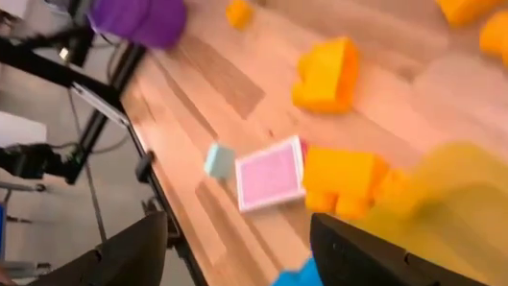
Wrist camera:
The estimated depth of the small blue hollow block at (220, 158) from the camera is 415 mm.
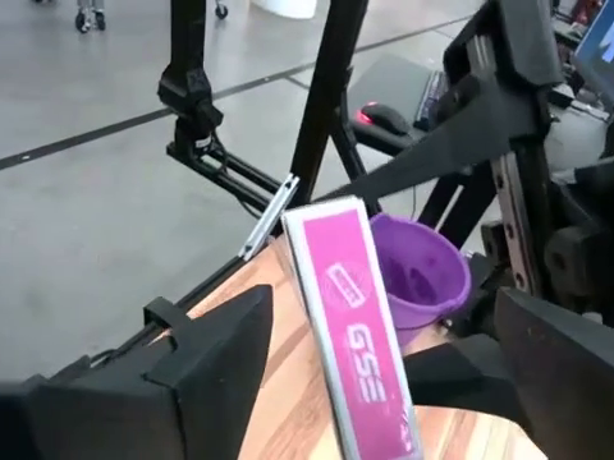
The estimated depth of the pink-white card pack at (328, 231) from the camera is 98 mm.
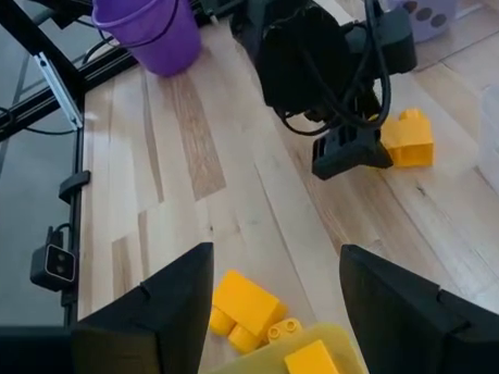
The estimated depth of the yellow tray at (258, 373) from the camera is 299 mm.
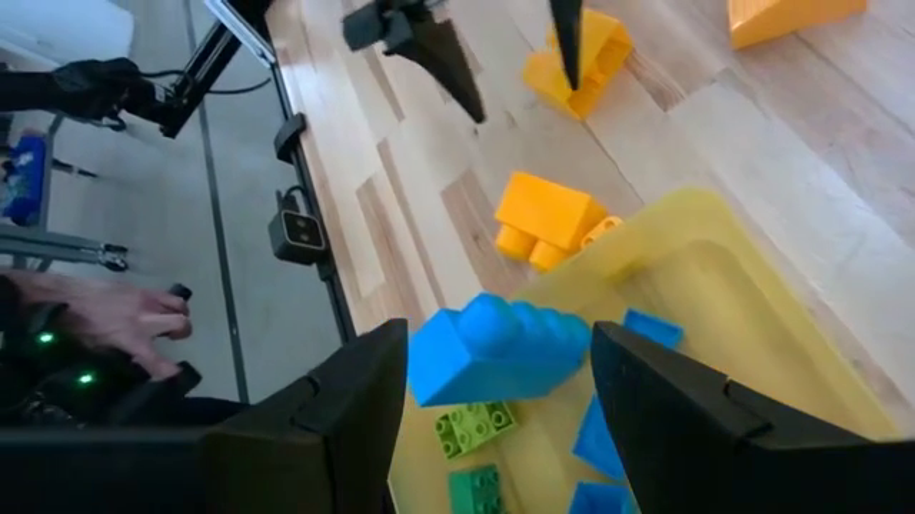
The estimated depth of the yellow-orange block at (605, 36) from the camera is 312 mm.
